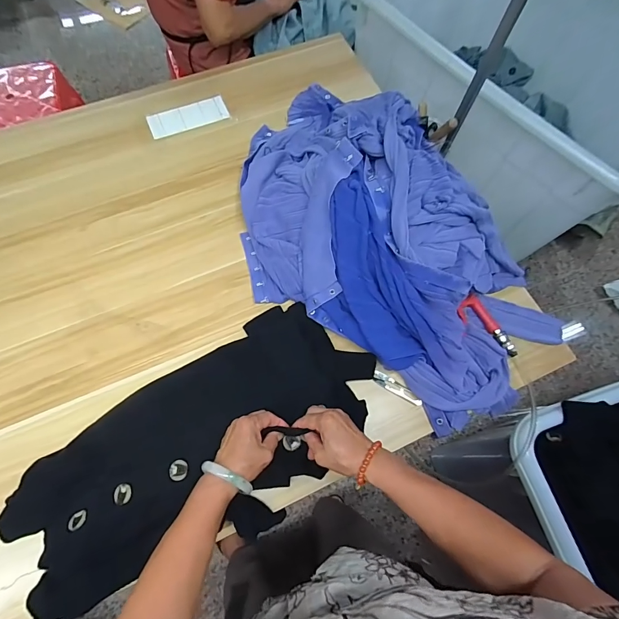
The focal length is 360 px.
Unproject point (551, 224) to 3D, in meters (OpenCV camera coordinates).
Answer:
(0.702, -0.245, 1.100)

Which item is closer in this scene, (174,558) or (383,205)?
(174,558)

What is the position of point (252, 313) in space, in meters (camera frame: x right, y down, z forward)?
(-0.111, 0.009, 0.702)

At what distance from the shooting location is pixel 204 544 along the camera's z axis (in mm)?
385

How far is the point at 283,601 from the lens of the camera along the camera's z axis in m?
0.42

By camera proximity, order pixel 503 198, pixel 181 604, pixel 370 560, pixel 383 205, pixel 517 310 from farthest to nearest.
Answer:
1. pixel 503 198
2. pixel 517 310
3. pixel 383 205
4. pixel 370 560
5. pixel 181 604

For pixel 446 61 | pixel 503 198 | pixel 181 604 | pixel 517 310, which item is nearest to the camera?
pixel 181 604

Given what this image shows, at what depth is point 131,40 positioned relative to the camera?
1847 mm

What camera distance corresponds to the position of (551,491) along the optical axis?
26.75 inches

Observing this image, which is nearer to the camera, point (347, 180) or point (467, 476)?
point (347, 180)

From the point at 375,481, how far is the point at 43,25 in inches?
109.69

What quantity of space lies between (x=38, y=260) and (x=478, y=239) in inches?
34.01

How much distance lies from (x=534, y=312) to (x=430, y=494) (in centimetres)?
47.5

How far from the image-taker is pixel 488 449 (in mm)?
1181

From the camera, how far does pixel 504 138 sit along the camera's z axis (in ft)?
3.18

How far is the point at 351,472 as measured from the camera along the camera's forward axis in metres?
0.46

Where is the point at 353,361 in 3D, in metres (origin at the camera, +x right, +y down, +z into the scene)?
(0.080, 0.097, 0.670)

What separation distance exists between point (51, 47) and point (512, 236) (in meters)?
2.47

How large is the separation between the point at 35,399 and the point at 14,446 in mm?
81

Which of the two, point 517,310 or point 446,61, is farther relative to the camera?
point 446,61

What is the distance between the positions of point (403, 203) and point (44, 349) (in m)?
0.69

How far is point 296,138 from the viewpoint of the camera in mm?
832

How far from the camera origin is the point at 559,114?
1357 mm
